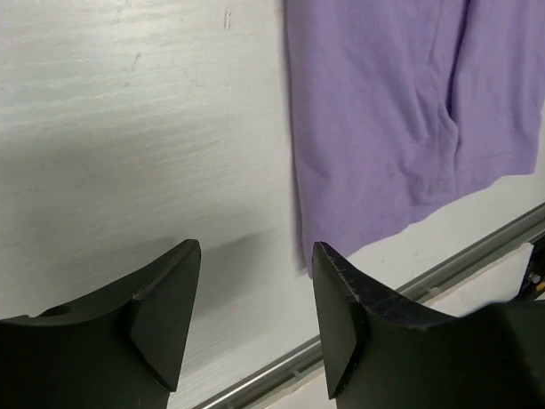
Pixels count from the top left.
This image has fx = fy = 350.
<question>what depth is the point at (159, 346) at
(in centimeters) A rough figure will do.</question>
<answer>That's 10 centimeters.</answer>
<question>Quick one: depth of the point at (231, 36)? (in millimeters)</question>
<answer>139 millimeters, roughly.</answer>
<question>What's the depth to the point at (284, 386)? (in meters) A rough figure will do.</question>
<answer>About 0.24 meters from the camera.</answer>
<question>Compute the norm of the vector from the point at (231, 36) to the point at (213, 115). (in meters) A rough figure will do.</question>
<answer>About 0.03 meters, straight-line.</answer>
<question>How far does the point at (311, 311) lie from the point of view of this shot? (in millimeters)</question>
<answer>About 230 millimeters from the camera.</answer>
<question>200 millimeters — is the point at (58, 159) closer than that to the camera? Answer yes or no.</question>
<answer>yes</answer>
